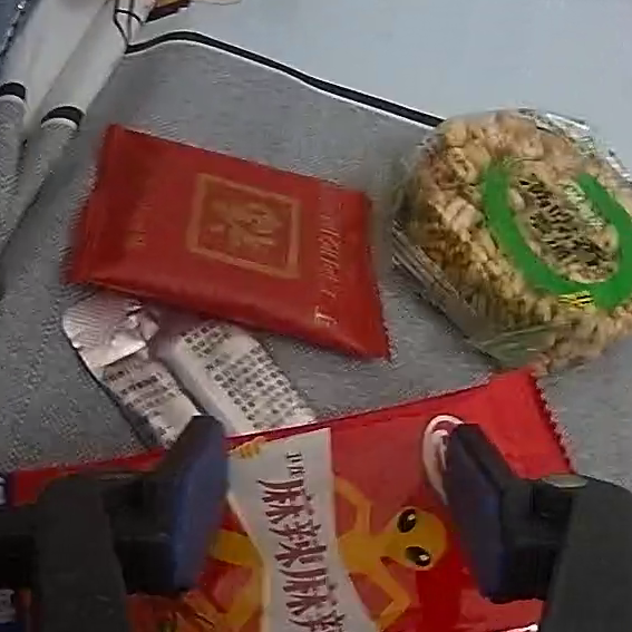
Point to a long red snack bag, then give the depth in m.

(352, 546), 0.155 metres

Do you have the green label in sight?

yes

